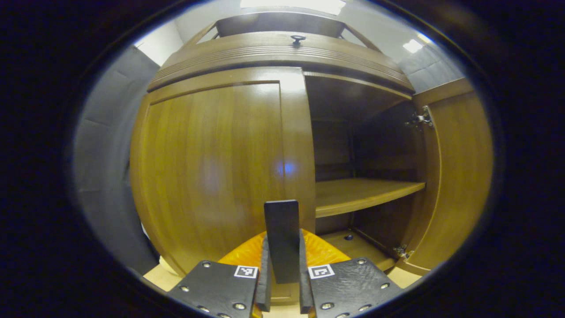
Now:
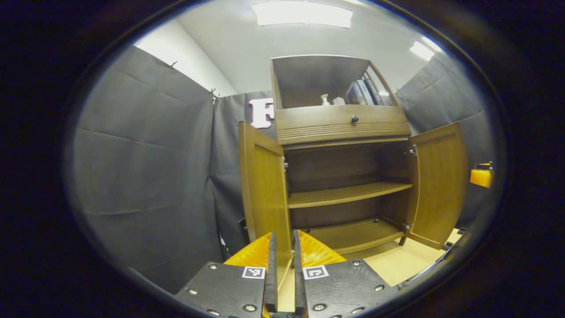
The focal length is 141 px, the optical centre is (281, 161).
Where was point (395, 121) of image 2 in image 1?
moved
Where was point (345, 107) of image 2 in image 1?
moved
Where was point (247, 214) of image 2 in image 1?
moved
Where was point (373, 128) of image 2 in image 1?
moved
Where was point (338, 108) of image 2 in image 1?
moved
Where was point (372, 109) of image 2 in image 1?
moved
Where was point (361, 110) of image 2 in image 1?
moved
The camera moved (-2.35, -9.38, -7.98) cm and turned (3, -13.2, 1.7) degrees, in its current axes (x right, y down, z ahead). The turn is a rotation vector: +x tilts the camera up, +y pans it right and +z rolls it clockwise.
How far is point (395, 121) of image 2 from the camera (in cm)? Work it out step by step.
Match in image 1: it moved, so can't triangulate
Depth ~ 9.0 cm
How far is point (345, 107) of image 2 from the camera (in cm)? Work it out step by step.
Match in image 1: it moved, so can't triangulate
Depth ~ 9.8 cm
